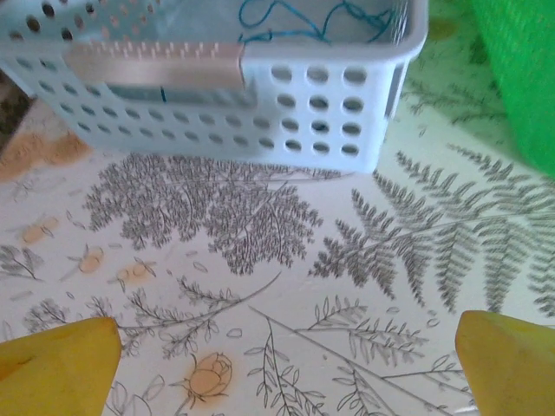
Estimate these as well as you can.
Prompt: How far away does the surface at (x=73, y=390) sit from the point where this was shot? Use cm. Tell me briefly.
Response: The z-distance from the camera to the surface at (x=73, y=390) is 7.6cm.

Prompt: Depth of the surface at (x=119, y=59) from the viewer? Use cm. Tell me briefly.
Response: The surface at (x=119, y=59) is at a depth of 13.7cm.

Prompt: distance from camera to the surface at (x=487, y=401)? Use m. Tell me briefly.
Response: From where the picture was taken, the surface at (x=487, y=401) is about 0.082m away.

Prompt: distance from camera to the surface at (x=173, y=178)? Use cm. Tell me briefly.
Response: The surface at (x=173, y=178) lies at roughly 20.7cm from the camera.

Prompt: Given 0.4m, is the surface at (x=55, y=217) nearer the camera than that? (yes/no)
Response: yes

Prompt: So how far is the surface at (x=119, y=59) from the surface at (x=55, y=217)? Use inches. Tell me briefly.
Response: The distance separating the surface at (x=119, y=59) and the surface at (x=55, y=217) is roughly 4.6in.

